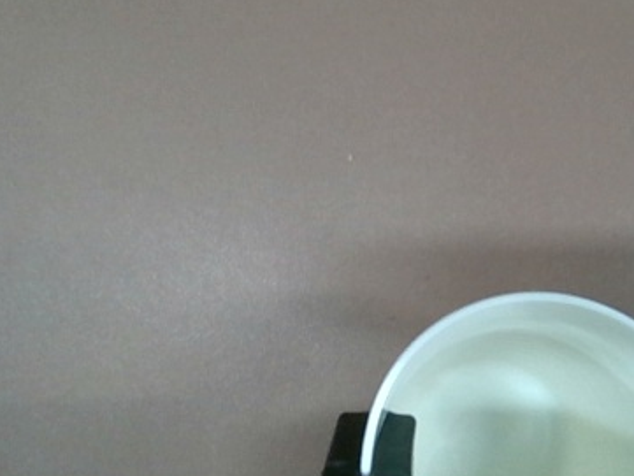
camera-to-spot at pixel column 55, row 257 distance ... 24.2 centimetres
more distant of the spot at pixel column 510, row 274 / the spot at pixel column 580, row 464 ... The spot at pixel column 510, row 274
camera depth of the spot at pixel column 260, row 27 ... 23.7 centimetres
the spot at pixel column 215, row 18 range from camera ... 23.9 centimetres
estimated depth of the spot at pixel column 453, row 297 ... 21.9 centimetres
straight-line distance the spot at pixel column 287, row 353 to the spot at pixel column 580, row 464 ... 9.7 centimetres
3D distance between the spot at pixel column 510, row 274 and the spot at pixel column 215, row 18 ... 13.3 centimetres
